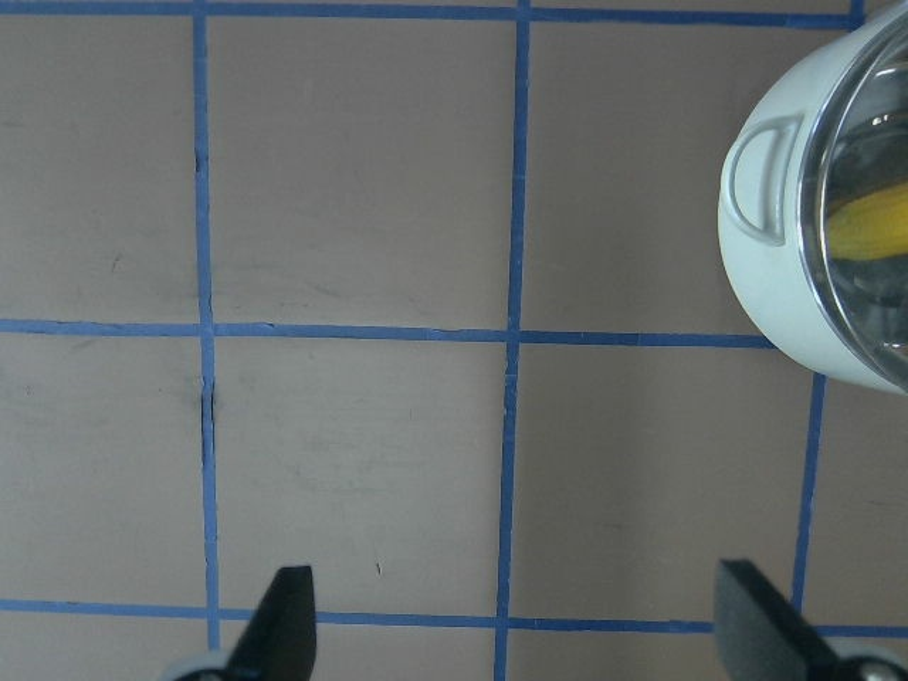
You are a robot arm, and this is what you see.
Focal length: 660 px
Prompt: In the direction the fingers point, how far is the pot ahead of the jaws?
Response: 0.259 m.

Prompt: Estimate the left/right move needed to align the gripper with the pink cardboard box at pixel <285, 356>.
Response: Not found.

